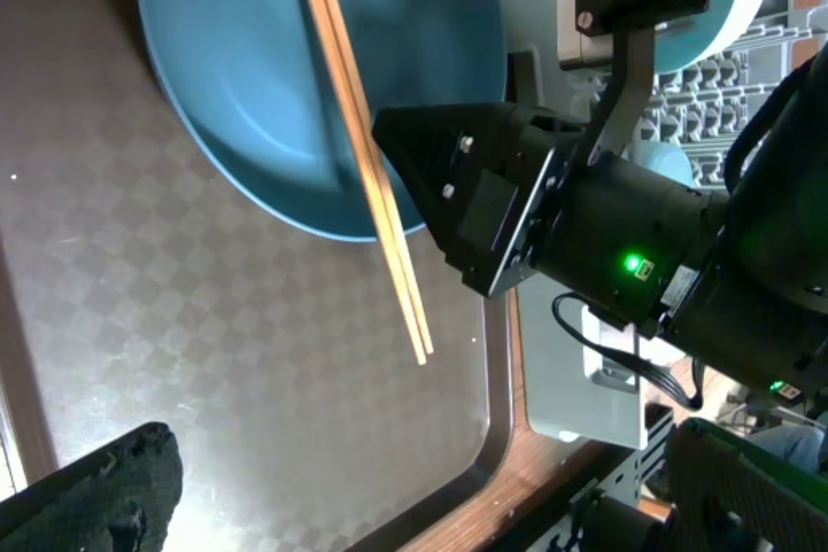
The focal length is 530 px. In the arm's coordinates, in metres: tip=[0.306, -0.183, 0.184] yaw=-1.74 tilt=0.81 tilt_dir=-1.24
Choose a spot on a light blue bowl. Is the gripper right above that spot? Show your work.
Light blue bowl: at (227, 21)
Spot straight below the gripper: (132, 304)
Offset right in the image ≈ 0.045 m
Offset up in the image ≈ 0.132 m
Image right, in the arm's axes = (cos(yaw), sin(yaw)) = (cos(-1.74), sin(-1.74)) = (-0.168, -0.986)
Image up, in the arm's axes = (-sin(yaw), cos(yaw)) = (0.986, -0.168)
Move = offset right × image right + offset up × image up = 0.045 × (-0.168, -0.986) + 0.132 × (0.986, -0.168) = (0.123, -0.067) m
Target = tip + move = (0.306, -0.183) + (0.123, -0.067) = (0.429, -0.250) m
Distance to move = √(0.123² + (-0.067)²) = 0.140 m
Lined up (within 0.02 m)? 0.140 ≥ 0.02, so no
